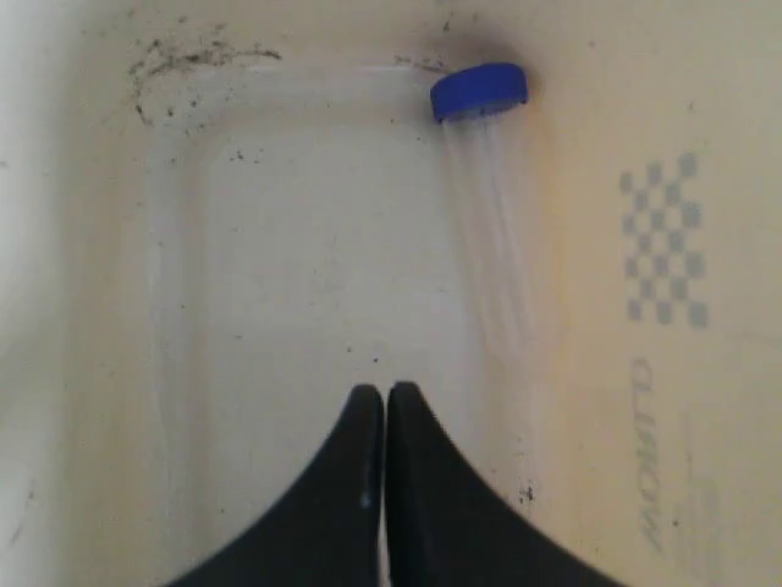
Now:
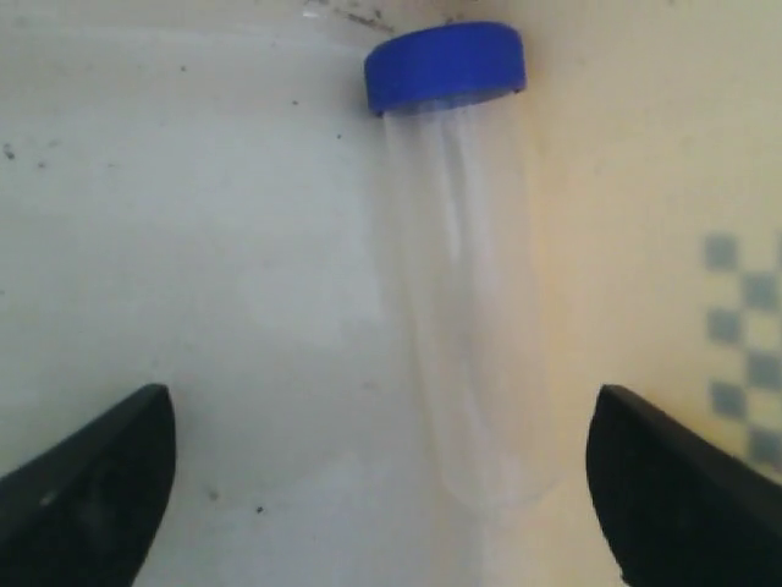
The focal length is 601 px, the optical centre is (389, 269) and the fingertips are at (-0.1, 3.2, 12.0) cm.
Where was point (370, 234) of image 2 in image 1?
[439, 198]
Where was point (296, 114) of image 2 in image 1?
[394, 128]
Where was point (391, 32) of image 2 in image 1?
[446, 73]
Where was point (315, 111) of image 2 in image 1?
[405, 125]
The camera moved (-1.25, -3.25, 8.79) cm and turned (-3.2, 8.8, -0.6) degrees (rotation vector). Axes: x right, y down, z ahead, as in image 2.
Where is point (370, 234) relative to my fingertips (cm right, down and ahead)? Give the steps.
Same point in image 1: (439, 198)
Lens distortion: small
Without the rotation = (439, 198) rotated by (3.2, -8.8, 0.6) degrees = (347, 164)
Disparity in y = 164 - 234 = -70 px
Pixels from centre = 164 - 269 = -105 px
Depth = (focal length · move down - pixels from centre · move ahead) / disparity = (601 · (-3.25) - (-105) · 8.79) / (-70) = (-1953.25 - (-922.95)) / (-70) = -1030.3 / (-70) = 14.7 cm
Right of the camera = (x - centre x) · depth / focal length = (370 - 389) · 14.7 / 601 = -0.5 cm
Down from the camera = (y - centre y) · depth / focal length = (234 - 269) · 14.7 / 601 = -0.9 cm
From the fingertips = (right, down, depth) - fingertips = (-0.5, -0.9, 14.7) - (-0.1, 3.2, 12.0) = (-0.4, -4.1, 2.7) cm
Between the fingers? no
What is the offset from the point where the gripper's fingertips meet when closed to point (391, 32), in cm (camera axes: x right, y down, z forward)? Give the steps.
Same point in image 1: (446, 73)
Lens distortion: small
Without the rotation = (446, 73) rotated by (3.2, -8.8, 0.6) degrees = (356, 36)
Disparity in x = 356 - 391 = -35 px
Pixels from centre = 356 - 389 = -33 px
Depth = (focal length · move right - pixels from centre · move ahead) / disparity = (601 · (-1.25) - (-33) · 8.79) / (-35) = (-751.25 - (-290.07)) / (-35) = -461.18 / (-35) = 13.2 cm
Right of the camera = (x - centre x) · depth / focal length = (391 - 389) · 13.2 / 601 = 0.0 cm
Down from the camera = (y - centre y) · depth / focal length = (32 - 269) · 13.2 / 601 = -5.2 cm
From the fingertips = (right, down, depth) - fingertips = (0.0, -5.2, 13.2) - (-0.1, 3.2, 12.0) = (0.1, -8.4, 1.2) cm
Between the fingers? no
